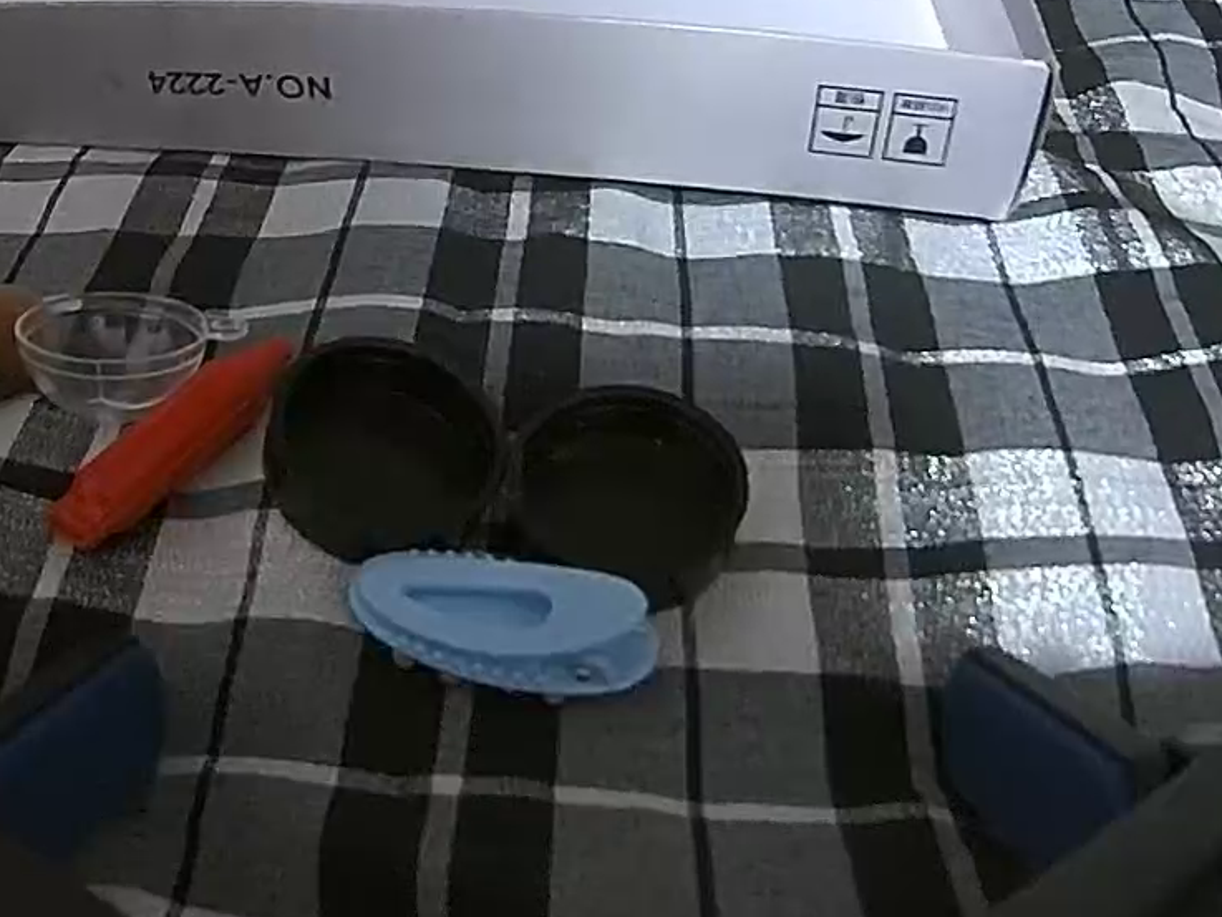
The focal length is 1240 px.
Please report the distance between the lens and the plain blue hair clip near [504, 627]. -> About 151 millimetres from the camera.
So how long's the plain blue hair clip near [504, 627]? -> It measures roughly 39 millimetres.
